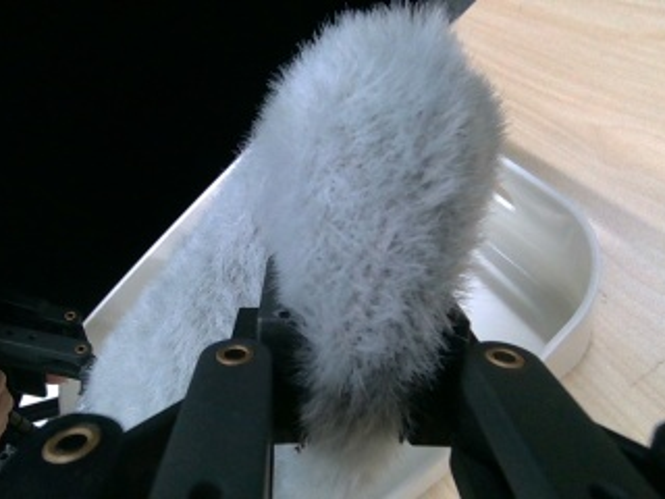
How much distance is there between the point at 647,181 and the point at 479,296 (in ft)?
0.353

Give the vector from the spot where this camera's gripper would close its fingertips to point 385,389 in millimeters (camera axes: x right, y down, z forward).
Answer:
(8, 17, -37)

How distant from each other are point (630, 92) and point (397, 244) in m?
0.284

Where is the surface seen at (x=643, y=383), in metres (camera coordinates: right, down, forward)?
(0.144, 0.062, 0.221)

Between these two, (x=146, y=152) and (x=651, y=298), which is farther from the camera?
(x=146, y=152)

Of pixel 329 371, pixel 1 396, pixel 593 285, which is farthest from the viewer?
pixel 1 396

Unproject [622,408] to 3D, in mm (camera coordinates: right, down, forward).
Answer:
(135, 74, 220)

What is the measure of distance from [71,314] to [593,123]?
1.050ft

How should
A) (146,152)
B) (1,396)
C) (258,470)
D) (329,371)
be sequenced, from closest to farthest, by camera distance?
(258,470), (329,371), (1,396), (146,152)

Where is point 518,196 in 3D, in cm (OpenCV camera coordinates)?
(8.2, -2.4, 20.6)

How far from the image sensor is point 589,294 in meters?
0.158

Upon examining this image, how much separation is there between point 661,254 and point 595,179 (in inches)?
2.18

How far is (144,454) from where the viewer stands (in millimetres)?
60

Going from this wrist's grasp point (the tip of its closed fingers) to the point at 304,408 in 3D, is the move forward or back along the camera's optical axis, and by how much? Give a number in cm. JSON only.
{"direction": "back", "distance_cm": 3.4}

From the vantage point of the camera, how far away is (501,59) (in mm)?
341

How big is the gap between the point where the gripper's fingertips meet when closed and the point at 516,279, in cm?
18.7

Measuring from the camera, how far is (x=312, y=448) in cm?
8.1

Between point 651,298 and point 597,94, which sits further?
point 597,94

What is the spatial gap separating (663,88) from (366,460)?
0.981ft

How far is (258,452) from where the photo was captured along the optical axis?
0.170 feet

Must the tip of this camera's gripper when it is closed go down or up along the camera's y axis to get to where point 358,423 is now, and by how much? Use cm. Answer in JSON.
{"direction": "down", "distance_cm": 2.3}

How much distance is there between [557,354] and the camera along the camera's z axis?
6.65 inches

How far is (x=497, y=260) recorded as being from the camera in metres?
0.277

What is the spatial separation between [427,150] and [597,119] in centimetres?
26.4

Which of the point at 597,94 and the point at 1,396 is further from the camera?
the point at 597,94

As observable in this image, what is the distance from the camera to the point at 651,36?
0.960 feet

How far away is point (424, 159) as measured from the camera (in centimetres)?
7.5
